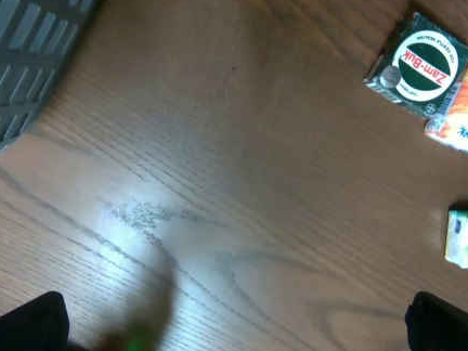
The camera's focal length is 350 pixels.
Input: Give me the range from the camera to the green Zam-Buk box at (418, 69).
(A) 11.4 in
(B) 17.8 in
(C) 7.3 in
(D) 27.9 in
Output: A
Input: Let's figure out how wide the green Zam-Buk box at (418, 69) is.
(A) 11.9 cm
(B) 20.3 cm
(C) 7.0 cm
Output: C
